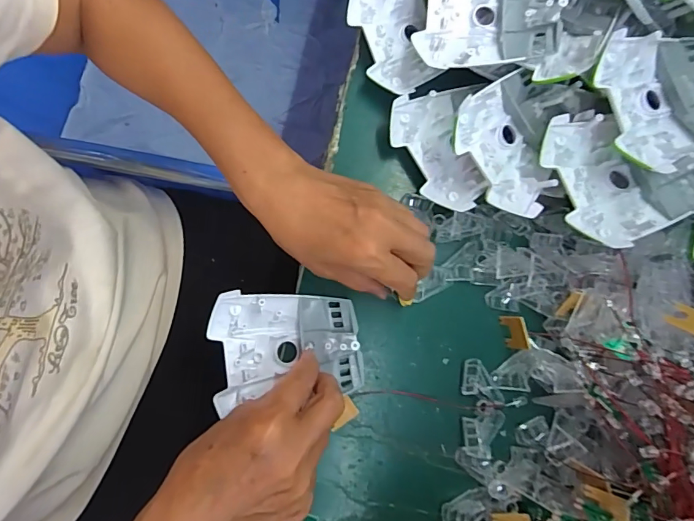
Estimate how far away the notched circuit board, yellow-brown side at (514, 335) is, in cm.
34.0
